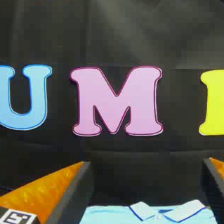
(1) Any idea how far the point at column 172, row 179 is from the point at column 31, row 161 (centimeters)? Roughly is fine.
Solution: I get 62 cm.
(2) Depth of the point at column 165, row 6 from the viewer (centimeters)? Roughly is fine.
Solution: The point at column 165, row 6 sits about 80 cm away.
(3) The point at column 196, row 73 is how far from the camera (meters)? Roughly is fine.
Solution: Close to 0.83 m.
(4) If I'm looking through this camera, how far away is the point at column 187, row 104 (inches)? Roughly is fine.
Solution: Approximately 33 in.
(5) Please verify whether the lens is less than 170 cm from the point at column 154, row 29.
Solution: yes
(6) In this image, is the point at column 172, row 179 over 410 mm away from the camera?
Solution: yes
